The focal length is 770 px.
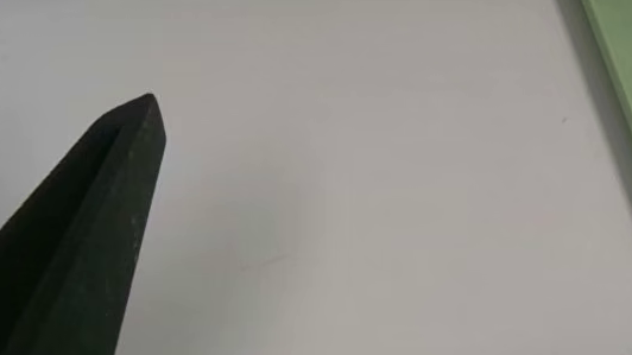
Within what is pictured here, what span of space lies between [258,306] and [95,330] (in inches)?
7.68

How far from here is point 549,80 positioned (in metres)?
0.303

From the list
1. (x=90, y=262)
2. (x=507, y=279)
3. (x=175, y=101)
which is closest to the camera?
(x=90, y=262)

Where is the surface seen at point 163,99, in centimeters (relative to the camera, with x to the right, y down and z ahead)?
(-6.0, -3.2, 31.2)

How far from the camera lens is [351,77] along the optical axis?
30.9 centimetres

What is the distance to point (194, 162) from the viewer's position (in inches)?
11.97

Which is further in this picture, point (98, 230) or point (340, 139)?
point (340, 139)

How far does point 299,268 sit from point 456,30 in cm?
11.6

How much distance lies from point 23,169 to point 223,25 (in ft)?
0.316

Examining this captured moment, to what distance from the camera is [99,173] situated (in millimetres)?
103

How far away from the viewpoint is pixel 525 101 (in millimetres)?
301

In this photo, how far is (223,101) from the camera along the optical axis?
31.0 centimetres

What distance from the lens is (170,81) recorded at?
1.029 feet

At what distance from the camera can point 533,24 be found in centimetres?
30.9

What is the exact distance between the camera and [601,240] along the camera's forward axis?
285 mm

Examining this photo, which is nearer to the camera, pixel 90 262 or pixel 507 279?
pixel 90 262

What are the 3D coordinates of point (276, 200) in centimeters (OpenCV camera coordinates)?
(-1.4, 0.8, 29.8)

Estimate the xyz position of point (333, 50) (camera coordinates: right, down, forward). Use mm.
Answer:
(8, -52, 312)

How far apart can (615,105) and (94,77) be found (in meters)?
0.210

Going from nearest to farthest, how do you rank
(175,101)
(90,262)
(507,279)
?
(90,262)
(507,279)
(175,101)

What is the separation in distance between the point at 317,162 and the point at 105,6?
0.367 feet

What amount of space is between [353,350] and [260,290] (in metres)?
0.041

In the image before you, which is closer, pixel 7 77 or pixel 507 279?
pixel 507 279
